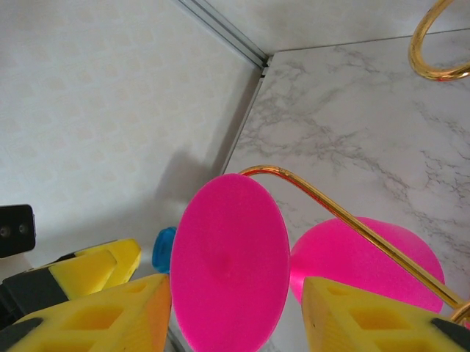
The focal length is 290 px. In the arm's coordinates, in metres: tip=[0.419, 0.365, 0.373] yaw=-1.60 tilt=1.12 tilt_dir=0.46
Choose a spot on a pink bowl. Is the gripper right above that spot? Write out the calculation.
Pink bowl: pixel (332, 252)
Spot straight below the gripper: (260, 293)
Error right in the image ≈ -0.008 m, after correcting for the viewing angle (in raw pixels, the point is right of the landing spot)
Error up in the image ≈ 0.028 m
Image right, in the arm's axes = (cos(yaw), sin(yaw)) = (cos(-1.60), sin(-1.60)) = (-0.029, -1.000)
Image up, in the arm's axes = (-sin(yaw), cos(yaw)) = (1.000, -0.029)
Move = error right * image right + error up * image up = -0.008 * (-0.029, -1.000) + 0.028 * (1.000, -0.029) = (0.028, 0.007) m
New position = tip + move = (0.419, 0.365) + (0.028, 0.007) = (0.447, 0.372) m
Distance to move = sqrt(0.028^2 + 0.007^2) = 0.029 m
Lined up (within 0.02 m)? 0.029 >= 0.02, so no
